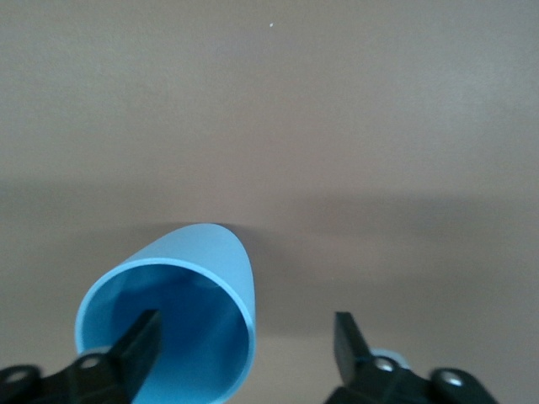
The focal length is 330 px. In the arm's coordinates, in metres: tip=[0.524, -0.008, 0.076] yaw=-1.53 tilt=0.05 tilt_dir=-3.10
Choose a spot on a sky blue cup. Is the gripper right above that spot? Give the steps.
Sky blue cup: pixel (195, 309)
Going straight down, the gripper lands at: (250, 321)
Error right in the picture ≈ -0.041 m
Error up in the picture ≈ -0.022 m (as if seen from straight overhead; perspective puts the point's pixel above the landing spot)
Picture right, in the arm's axes = (cos(yaw), sin(yaw)) = (cos(-1.53), sin(-1.53)) = (0.041, -0.999)
Picture up, in the arm's axes = (-sin(yaw), cos(yaw)) = (0.999, 0.041)
Move = error right * picture right + error up * picture up = -0.041 * (0.041, -0.999) + (-0.022) * (0.999, 0.041) = (-0.024, 0.040) m
New position = tip + move = (0.524, -0.008) + (-0.024, 0.040) = (0.500, 0.032) m
Distance to move = sqrt((-0.024)^2 + 0.040^2) = 0.047 m
Lined up (within 0.02 m)? 0.047 >= 0.02, so no
